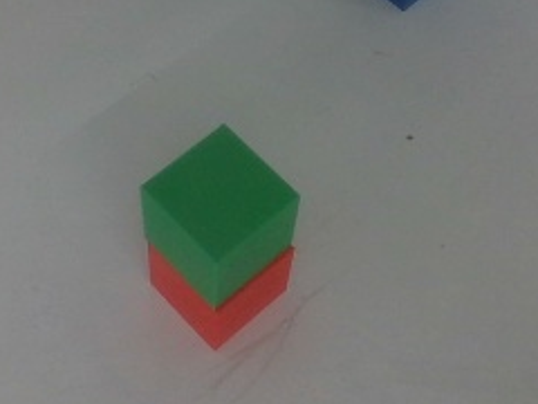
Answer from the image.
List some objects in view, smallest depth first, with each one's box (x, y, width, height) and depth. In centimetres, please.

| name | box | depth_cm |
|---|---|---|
| green cube | [141, 126, 159, 181] | 43.0 |
| red cube | [148, 245, 146, 105] | 49.0 |

